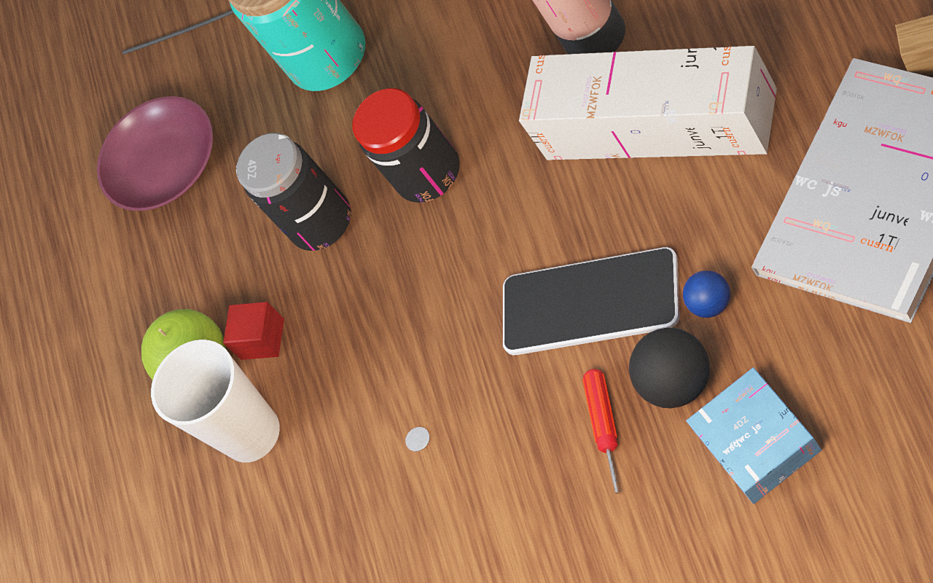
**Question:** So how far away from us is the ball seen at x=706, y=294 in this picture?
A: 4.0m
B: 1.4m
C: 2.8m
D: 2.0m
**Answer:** D: 2.0m

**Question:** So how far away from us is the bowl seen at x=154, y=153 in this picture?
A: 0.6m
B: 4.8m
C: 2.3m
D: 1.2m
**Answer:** C: 2.3m

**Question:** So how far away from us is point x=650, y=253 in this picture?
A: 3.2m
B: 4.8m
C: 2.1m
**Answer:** C: 2.1m

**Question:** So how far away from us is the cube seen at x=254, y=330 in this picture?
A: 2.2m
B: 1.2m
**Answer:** A: 2.2m

